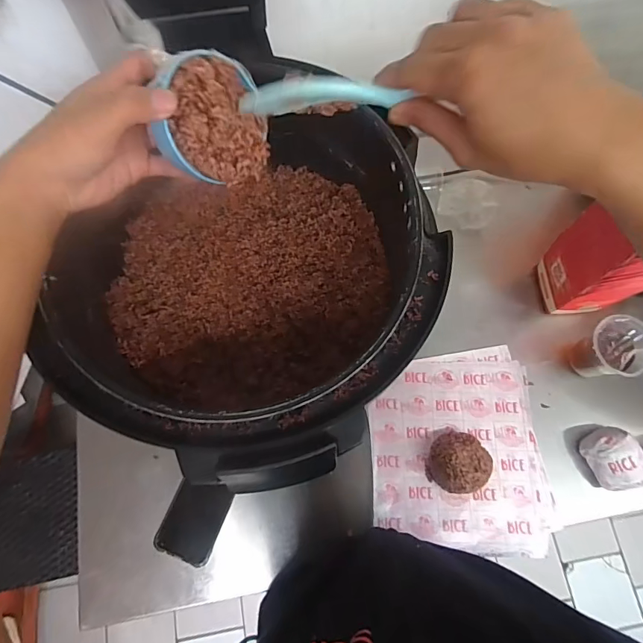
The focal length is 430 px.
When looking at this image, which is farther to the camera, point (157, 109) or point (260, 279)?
point (260, 279)

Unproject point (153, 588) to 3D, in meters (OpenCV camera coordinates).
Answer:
(-0.231, 0.366, 0.584)

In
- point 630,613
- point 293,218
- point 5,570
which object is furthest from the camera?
point 630,613

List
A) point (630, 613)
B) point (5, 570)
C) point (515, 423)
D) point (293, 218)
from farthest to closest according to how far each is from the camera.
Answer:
point (630, 613) > point (5, 570) > point (515, 423) > point (293, 218)

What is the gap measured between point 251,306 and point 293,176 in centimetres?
19.7

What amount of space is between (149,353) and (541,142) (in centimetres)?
44.5

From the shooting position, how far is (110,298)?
0.502 metres

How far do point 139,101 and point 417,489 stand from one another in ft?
1.913

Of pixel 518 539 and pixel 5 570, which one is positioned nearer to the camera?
pixel 518 539

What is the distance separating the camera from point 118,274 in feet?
1.775

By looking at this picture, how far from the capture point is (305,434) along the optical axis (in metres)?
0.356

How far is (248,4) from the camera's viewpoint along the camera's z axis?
456mm

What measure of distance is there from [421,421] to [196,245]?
420 millimetres

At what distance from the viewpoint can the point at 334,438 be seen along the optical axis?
13.88 inches

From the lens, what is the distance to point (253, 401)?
493 millimetres

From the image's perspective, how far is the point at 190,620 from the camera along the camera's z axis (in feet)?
4.308

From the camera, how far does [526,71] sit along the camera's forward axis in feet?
0.690

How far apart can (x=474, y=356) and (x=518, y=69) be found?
1.752 ft

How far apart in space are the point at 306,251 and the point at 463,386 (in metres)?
0.334

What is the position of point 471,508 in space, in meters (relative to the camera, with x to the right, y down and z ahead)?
(0.219, 0.273, 0.620)

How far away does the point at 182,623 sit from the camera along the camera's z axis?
129.5 centimetres

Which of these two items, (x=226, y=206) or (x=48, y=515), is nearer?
(x=226, y=206)

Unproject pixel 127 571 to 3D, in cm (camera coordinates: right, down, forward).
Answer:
(-26.8, 34.4, 58.6)
